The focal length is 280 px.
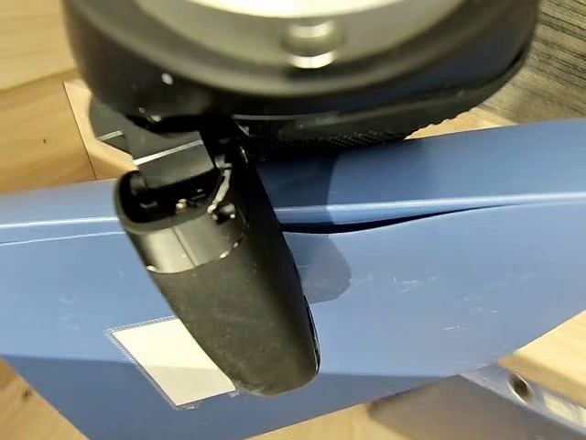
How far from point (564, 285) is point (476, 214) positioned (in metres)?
0.07

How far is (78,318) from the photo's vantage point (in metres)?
0.10

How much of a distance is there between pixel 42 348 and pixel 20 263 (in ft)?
0.18

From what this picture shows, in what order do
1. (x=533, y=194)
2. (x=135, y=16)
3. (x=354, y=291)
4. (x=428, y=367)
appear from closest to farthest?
(x=135, y=16), (x=533, y=194), (x=354, y=291), (x=428, y=367)

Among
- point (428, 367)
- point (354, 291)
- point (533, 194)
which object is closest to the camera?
point (533, 194)

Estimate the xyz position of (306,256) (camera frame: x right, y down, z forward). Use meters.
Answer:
(0.004, 0.008, 0.086)

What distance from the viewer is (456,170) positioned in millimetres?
78

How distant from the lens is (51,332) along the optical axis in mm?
108

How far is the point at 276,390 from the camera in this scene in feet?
0.23

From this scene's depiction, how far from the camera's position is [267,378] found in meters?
0.07

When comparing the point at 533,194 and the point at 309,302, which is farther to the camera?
the point at 309,302

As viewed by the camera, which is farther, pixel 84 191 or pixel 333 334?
pixel 333 334

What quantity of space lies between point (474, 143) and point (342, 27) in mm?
63

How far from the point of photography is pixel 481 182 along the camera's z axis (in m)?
0.07

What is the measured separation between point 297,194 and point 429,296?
0.227 ft

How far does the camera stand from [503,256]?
0.09m

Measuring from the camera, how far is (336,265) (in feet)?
0.29

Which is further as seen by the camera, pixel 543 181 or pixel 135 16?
pixel 543 181

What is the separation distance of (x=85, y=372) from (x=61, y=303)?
2.08 inches

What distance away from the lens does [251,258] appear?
51 mm

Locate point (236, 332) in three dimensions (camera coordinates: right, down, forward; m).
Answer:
(-0.012, 0.022, 0.058)

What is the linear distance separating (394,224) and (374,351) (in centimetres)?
8.7

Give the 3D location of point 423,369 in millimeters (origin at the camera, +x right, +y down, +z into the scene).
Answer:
(75, 80, 159)
